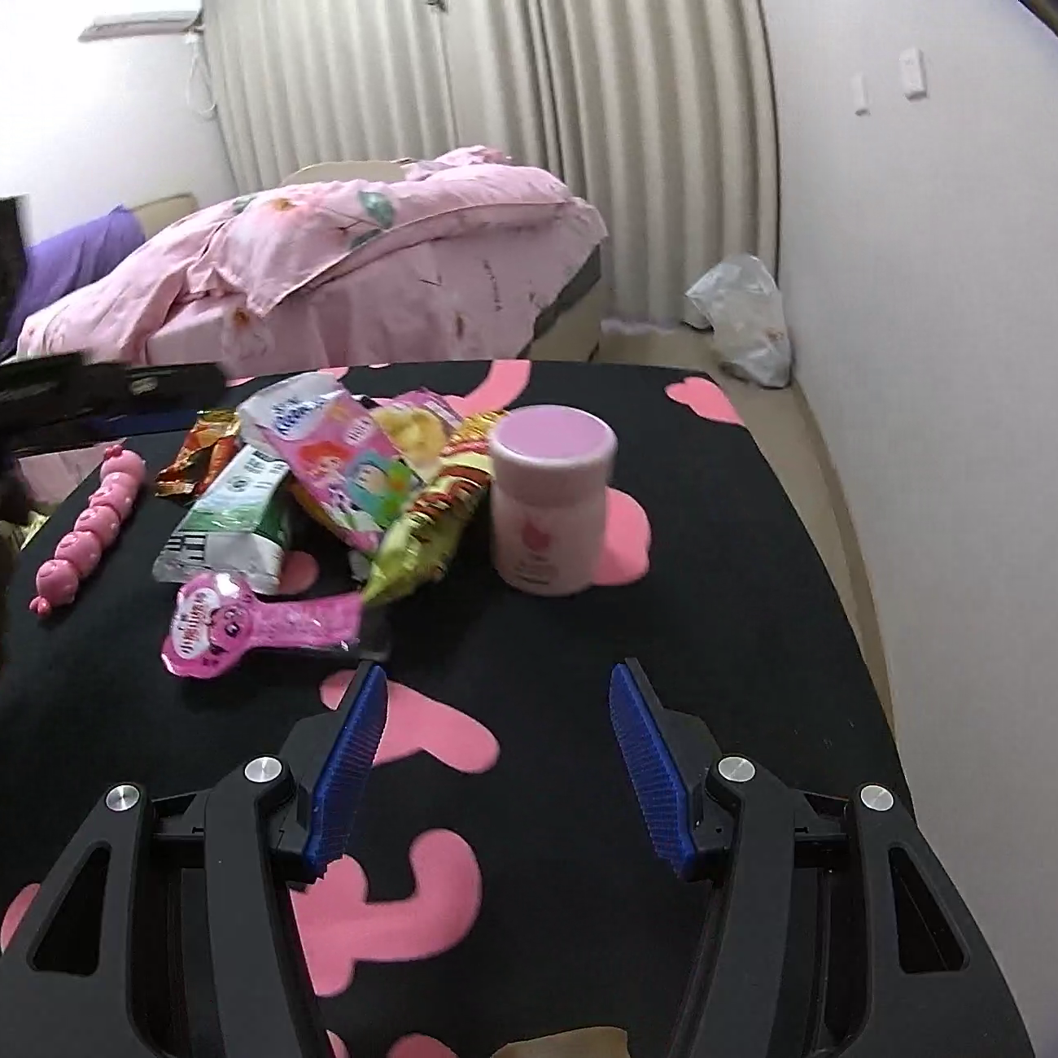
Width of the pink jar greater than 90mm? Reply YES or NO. NO.
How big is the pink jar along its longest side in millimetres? ~79mm.
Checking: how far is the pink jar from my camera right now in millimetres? ~178mm.
